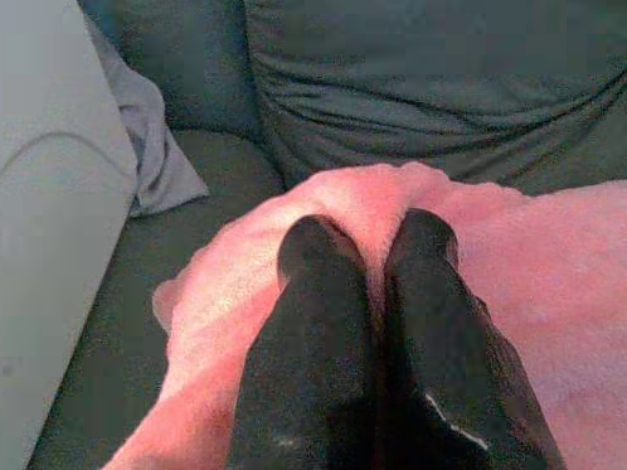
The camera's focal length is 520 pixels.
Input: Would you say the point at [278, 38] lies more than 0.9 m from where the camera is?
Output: no
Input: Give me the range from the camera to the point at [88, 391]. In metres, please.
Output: 0.343 m
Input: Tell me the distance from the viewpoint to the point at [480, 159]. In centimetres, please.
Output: 59.5 cm
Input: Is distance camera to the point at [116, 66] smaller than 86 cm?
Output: yes
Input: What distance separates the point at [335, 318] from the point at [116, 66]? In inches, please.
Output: 22.7 in
